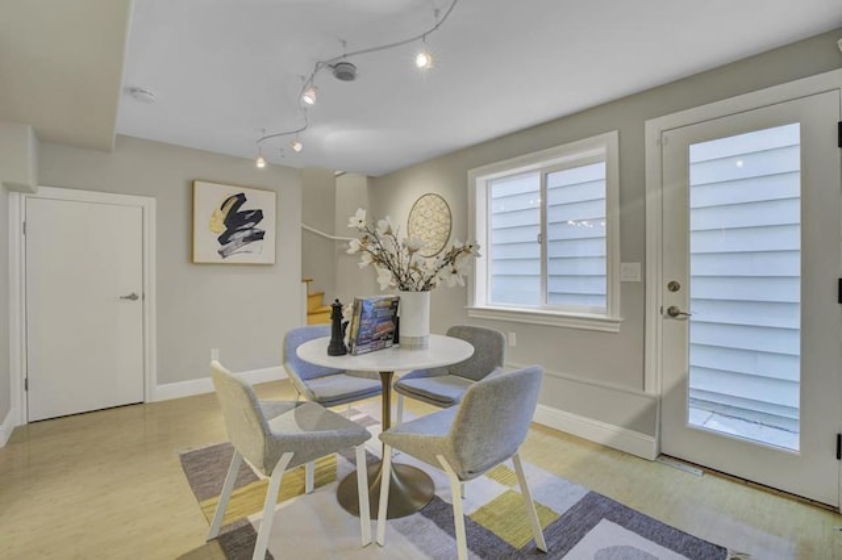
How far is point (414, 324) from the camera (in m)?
1.949
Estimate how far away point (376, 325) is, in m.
1.888
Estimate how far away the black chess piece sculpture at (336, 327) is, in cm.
181.1
